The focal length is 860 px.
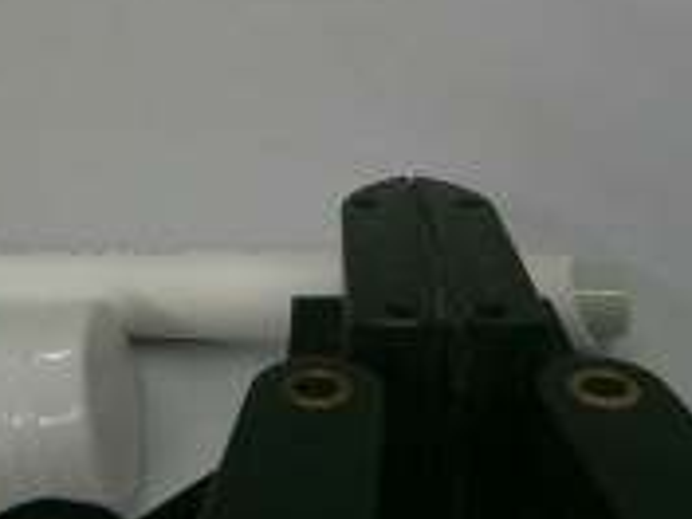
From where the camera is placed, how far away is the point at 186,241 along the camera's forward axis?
0.439 ft

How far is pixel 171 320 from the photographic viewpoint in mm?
123

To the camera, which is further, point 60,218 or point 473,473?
point 60,218

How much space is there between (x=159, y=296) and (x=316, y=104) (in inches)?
1.74

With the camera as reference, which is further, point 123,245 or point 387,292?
point 123,245

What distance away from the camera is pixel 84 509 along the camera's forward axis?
0.198ft

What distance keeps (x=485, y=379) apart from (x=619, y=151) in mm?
74

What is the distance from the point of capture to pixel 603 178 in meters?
0.134

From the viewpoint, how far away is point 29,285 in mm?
121

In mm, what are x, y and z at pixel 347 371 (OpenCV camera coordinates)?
(0, 9, 72)

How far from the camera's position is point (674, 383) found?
11.9 centimetres

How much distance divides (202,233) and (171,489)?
39 mm

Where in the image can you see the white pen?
(96, 285)

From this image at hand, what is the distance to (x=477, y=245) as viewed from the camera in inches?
3.41

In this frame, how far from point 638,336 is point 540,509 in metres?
0.056

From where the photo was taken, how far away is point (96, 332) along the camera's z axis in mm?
105

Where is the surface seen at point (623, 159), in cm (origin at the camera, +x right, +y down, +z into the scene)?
(4.4, -1.6, 13.5)

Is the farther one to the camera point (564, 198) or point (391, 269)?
point (564, 198)
